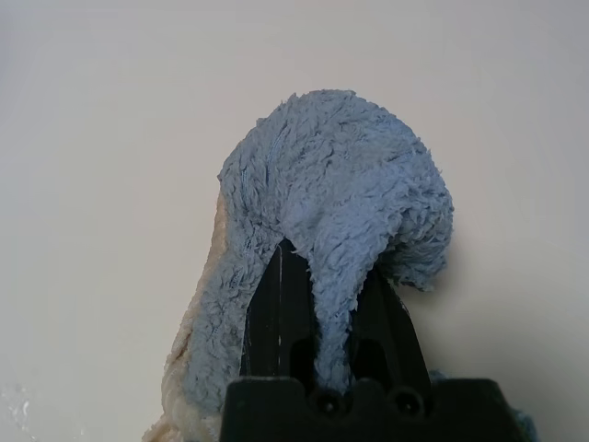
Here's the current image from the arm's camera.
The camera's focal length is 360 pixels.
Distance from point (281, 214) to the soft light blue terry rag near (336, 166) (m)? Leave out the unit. 0.022
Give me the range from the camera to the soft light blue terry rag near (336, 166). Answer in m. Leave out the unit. 0.105
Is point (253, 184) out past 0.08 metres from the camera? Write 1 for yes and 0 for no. 1
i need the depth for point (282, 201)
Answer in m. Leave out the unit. 0.112
